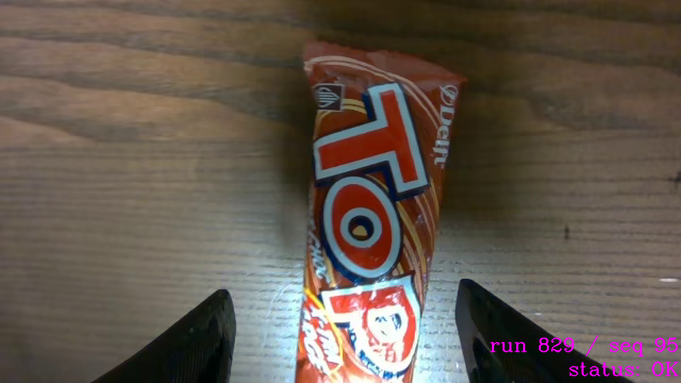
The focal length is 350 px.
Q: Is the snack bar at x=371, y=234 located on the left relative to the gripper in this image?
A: no
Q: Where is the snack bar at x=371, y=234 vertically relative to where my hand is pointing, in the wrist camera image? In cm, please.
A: 1.5 cm up
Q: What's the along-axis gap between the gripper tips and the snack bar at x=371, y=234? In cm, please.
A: 1.9 cm
